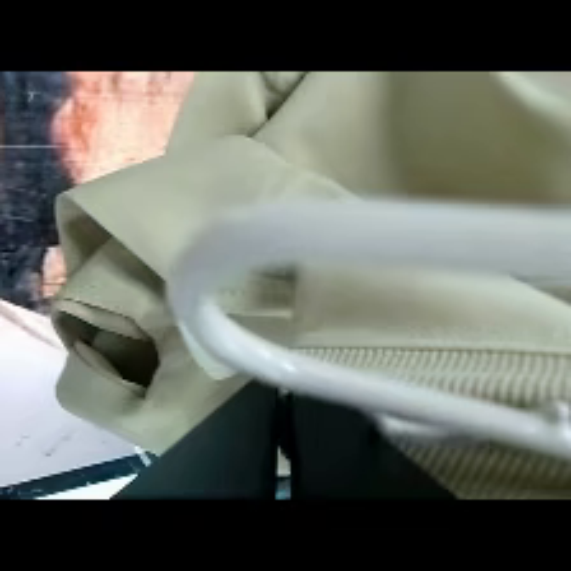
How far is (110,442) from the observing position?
304mm

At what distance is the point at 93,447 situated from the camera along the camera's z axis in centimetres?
30.1

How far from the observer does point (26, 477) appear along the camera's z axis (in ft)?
0.946
